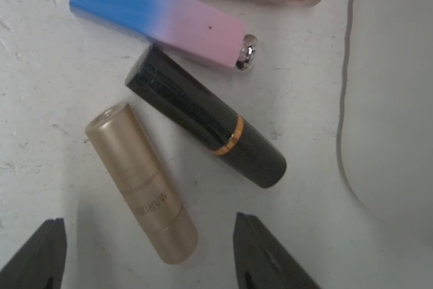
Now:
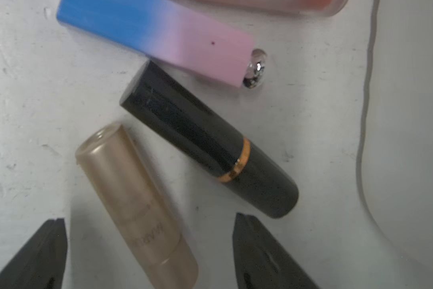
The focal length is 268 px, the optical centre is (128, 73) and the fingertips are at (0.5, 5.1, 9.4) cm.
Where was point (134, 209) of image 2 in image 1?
[140, 179]
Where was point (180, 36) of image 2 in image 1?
[181, 22]
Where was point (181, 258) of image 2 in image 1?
[182, 226]
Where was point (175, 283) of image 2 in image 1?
[176, 247]
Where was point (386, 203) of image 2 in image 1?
[365, 177]
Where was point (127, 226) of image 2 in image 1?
[133, 194]
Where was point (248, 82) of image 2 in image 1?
[241, 64]
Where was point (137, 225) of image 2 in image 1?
[142, 194]
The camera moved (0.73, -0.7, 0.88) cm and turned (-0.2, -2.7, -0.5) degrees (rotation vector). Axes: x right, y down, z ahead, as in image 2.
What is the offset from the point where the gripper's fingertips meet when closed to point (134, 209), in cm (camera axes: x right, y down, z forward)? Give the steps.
Same point in image 1: (140, 179)
Lens distortion: small
With the camera's turn undone = (140, 179) rotated by (0.2, 2.7, 0.5) degrees = (152, 178)
Shift in y = 178 − 209 = -31 px
Pixels from centre = 178 − 73 = 105 px
Depth = (focal length × move down − pixels from centre × move ahead) / shift = (268 × (-0.7) − 105 × 0.88) / (-31) = (-187.6 − 92.4) / (-31) = -280 / (-31) = 9.0 cm
Right of the camera ≈ 0.2 cm
Down from the camera ≈ 4.3 cm
Offset = (right, down, depth) − fingertips = (0.2, 4.3, 9.0) − (0.5, 5.1, 9.4) = (-0.3, -0.8, -0.4) cm
Between the fingers? yes
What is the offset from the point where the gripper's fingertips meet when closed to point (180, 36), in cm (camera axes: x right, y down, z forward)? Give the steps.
Same point in image 1: (181, 22)
Lens distortion: small, but non-square pixels can throw off triangulation
Depth ≈ 9.7 cm
Right of the camera = (x − centre x) × depth / focal length = (180 − 128) × 9.7 / 268 = 1.9 cm
Down from the camera = (y − centre y) × depth / focal length = (36 − 73) × 9.7 / 268 = -1.3 cm
Offset = (right, down, depth) − fingertips = (1.9, -1.3, 9.7) − (0.5, 5.1, 9.4) = (1.4, -6.4, 0.3) cm
Between the fingers? no
